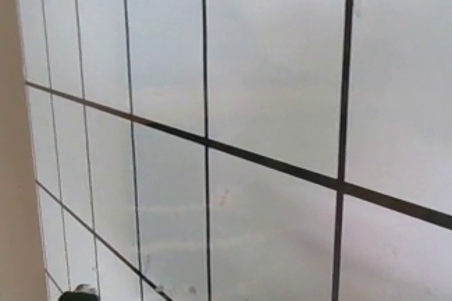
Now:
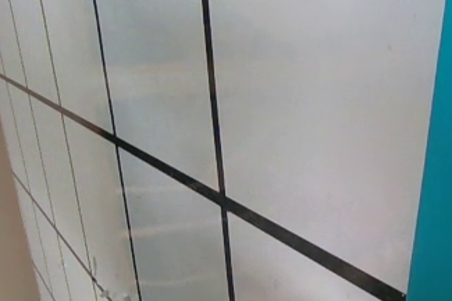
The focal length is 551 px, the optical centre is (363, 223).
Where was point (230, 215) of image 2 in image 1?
[347, 197]
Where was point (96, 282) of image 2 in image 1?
[146, 279]
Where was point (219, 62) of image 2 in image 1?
[355, 71]
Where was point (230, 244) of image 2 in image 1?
[342, 222]
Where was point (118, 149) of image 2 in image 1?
[208, 150]
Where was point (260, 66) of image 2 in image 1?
[403, 74]
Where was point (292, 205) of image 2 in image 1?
[422, 183]
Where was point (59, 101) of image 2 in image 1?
[130, 109]
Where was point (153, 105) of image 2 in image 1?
[266, 109]
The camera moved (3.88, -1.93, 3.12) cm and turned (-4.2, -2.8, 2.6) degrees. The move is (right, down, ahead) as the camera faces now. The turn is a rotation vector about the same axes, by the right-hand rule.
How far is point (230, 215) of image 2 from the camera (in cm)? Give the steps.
Match in image 1: (347, 197)
Lens distortion: small
With the camera's turn undone = (347, 197) rotated by (4.2, 2.8, -2.6) degrees = (372, 156)
Disparity in x = 372 - 230 = 142 px
Pixels from centre = 372 - 363 = 9 px
Depth = (focal length * move right - pixels from centre * move ahead) / disparity = (551 * 3.88 - 9 * 3.12) / 142 = (2137.88 - 28.08) / 142 = 2109.8 / 142 = 14.9 cm
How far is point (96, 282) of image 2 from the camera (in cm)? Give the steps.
Match in image 1: (146, 279)
Lens distortion: small
With the camera's turn undone = (146, 279) rotated by (4.2, 2.8, -2.6) degrees = (179, 247)
Disparity in x = 179 - 96 = 83 px
Pixels from centre = 179 - 363 = -184 px
Depth = (focal length * move right - pixels from centre * move ahead) / disparity = (551 * 3.88 - (-184) * 3.12) / 83 = (2137.88 - (-574.08)) / 83 = 2711.96 / 83 = 32.7 cm
